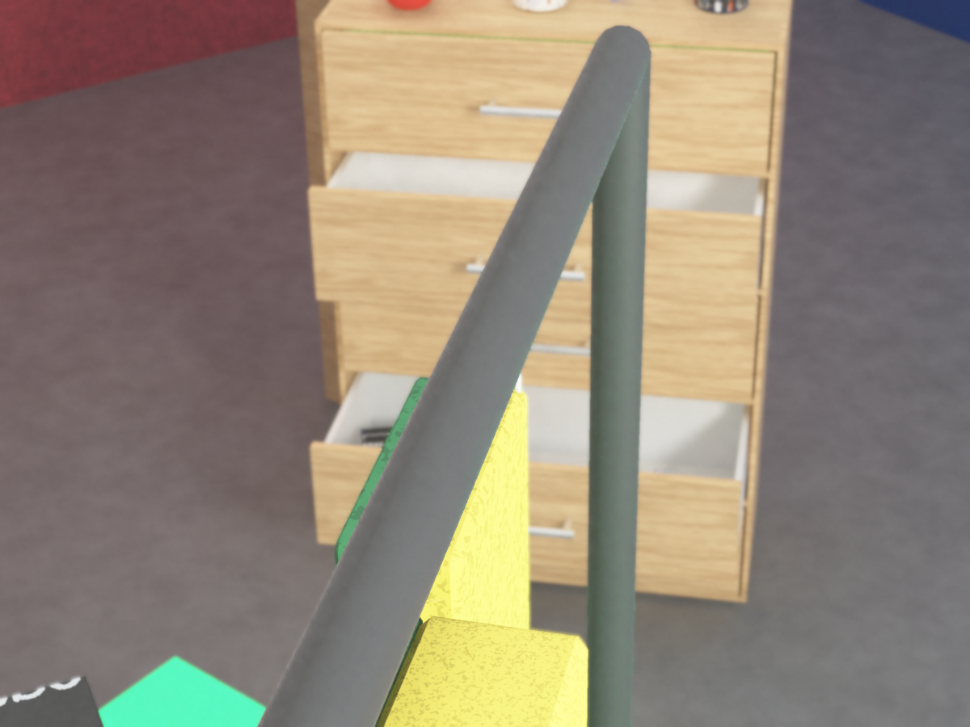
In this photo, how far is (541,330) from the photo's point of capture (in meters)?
2.306

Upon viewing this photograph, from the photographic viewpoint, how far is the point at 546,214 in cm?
44.1

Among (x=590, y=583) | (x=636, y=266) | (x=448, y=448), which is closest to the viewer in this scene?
(x=448, y=448)

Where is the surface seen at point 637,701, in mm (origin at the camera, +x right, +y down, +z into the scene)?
(195, 432, 2309)

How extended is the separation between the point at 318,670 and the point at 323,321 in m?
2.588

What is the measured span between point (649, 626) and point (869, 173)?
5.035 ft

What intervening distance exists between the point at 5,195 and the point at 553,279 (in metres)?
3.385

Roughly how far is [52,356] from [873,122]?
183.3cm

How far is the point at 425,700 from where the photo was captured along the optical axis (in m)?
0.320

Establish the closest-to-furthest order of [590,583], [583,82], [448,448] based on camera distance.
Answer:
[448,448], [583,82], [590,583]

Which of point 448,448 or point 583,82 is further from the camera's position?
point 583,82

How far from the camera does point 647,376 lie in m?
2.312

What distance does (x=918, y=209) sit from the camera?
11.528ft

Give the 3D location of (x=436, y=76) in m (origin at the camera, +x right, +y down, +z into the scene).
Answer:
(-0.057, -0.343, 2.155)

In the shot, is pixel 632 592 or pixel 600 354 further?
pixel 632 592

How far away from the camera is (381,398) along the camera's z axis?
2504mm

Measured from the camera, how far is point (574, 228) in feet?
1.472

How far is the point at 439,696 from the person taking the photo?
32.1cm

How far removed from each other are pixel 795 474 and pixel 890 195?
1025mm

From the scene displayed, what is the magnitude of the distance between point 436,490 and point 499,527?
8.5 cm

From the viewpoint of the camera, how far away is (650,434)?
8.042ft

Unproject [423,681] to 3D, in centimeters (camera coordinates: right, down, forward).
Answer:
(-1.1, 5.7, 32.5)
